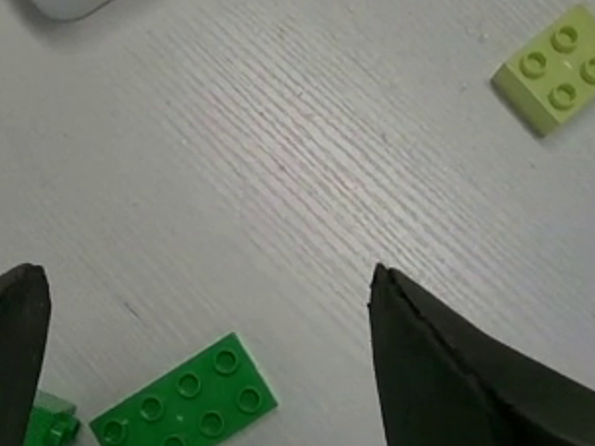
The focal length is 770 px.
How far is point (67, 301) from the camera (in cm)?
30.0
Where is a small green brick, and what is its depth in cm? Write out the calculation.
Location: (560, 71)
Edges: (536, 39), (588, 103)
Size in the image = sqrt((588 - 536)**2 + (103 - 39)**2) = 82 px
True size ~ 3.1 cm
Distance = focal length * true size / size in the image = 770 * 3.1 / 82 = 29.1 cm
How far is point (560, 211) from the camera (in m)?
0.298
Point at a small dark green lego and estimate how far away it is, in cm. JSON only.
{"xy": [54, 425], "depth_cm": 26.7}
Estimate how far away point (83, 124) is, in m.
0.313
